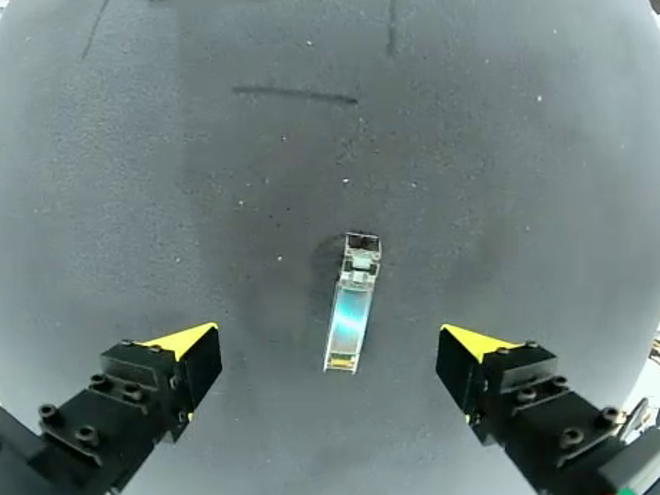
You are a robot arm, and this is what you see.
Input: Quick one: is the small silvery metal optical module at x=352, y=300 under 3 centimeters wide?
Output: yes
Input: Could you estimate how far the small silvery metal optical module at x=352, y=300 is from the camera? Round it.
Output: 11 centimeters
